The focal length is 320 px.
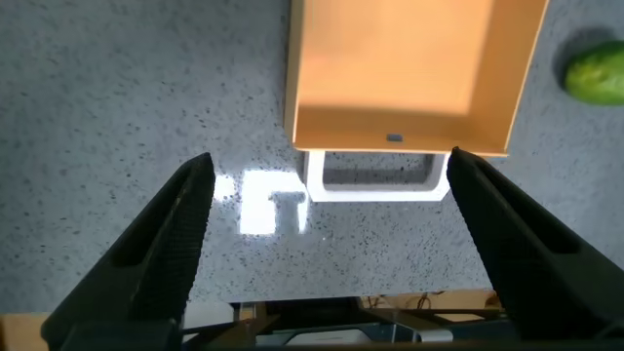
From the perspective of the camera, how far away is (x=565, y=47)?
0.329 m

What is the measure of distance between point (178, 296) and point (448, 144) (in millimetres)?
264

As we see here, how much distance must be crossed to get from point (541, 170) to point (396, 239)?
19.5cm

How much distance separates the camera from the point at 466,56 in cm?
30.7

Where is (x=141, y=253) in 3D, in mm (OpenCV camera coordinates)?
(-41, 20, 78)

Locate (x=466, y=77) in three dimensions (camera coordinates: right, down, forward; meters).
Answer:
(0.161, -0.097, 0.314)

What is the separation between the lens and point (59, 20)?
235mm

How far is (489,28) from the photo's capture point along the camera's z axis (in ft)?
0.971

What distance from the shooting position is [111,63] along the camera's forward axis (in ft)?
0.820

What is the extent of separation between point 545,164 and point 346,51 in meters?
0.280

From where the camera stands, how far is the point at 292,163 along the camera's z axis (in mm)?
305

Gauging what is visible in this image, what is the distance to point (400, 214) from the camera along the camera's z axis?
348 mm

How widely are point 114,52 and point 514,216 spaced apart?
0.287 m

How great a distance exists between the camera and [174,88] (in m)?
0.265

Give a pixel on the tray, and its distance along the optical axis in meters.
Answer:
(409, 68), 0.301 meters

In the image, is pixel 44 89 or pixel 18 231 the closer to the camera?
pixel 44 89

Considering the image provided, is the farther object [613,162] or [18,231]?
[613,162]
